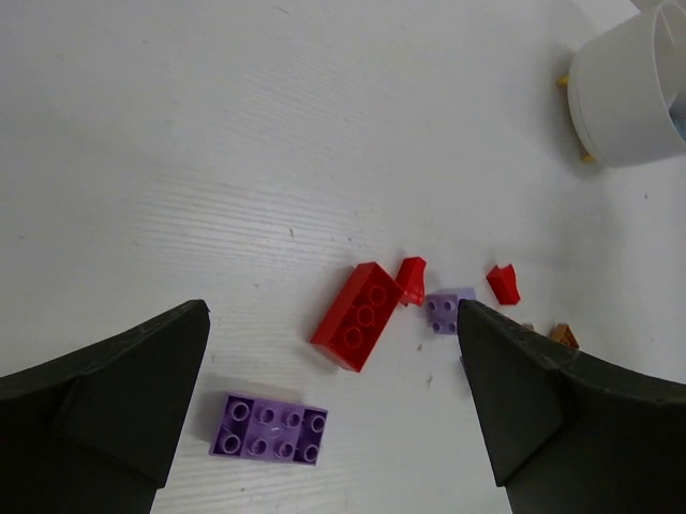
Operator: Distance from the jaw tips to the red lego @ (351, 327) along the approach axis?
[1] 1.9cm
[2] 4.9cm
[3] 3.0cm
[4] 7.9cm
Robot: [2]
